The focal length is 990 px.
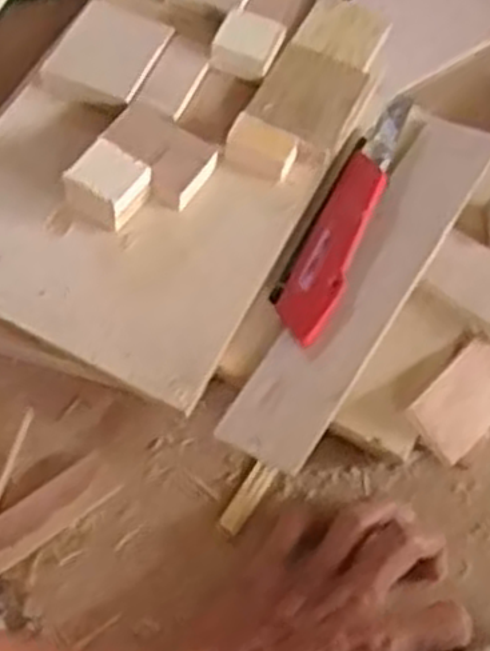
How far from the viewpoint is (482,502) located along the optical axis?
0.56 meters

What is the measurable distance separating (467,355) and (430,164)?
123 millimetres

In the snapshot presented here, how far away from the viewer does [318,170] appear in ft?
1.96

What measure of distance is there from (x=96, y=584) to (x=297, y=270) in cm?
20.6

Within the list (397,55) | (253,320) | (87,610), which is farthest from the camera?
(397,55)

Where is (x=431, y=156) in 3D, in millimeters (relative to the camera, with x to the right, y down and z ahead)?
(115, -104, 608)

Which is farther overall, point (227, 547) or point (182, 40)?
point (182, 40)

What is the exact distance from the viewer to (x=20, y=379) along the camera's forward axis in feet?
1.83

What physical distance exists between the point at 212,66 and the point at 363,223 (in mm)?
141

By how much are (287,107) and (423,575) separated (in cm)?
28.1

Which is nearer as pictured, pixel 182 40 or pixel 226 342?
pixel 226 342

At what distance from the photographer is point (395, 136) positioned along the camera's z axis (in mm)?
614

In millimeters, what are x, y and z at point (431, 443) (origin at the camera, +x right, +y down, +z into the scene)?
(101, 63, 543)

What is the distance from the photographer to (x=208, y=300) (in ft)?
1.85

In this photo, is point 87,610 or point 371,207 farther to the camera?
point 371,207

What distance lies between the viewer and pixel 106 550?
0.53 metres

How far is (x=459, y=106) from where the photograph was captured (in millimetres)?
690

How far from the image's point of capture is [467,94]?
0.69m

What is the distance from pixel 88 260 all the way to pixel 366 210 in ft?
0.54

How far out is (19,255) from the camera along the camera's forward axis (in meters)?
0.56

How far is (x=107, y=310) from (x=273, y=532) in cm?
15.1

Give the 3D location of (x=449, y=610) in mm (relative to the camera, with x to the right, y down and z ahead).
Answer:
(98, 136, 489)

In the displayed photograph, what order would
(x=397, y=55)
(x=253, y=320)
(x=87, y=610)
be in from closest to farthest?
1. (x=87, y=610)
2. (x=253, y=320)
3. (x=397, y=55)
